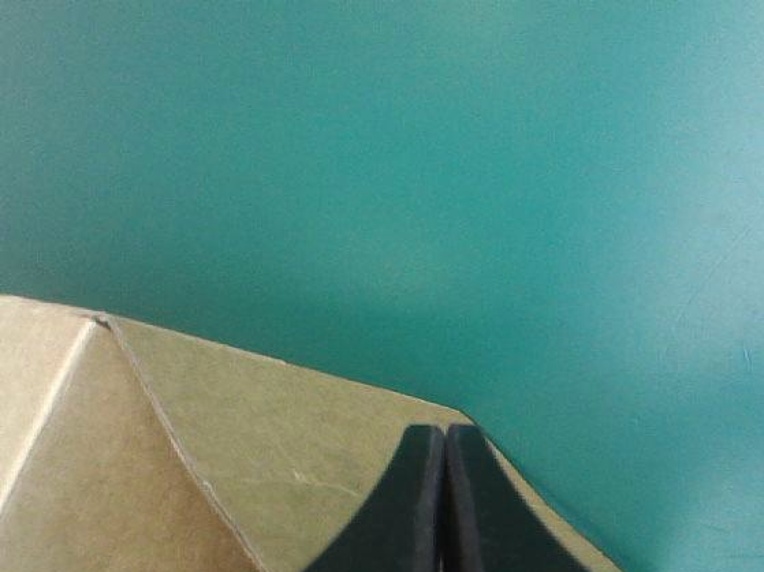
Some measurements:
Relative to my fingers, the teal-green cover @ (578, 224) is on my right.
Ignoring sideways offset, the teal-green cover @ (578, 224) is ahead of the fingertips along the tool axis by 17 centimetres.
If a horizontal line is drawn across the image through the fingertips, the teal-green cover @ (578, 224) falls above it.
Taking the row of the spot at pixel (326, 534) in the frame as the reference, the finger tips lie above it.
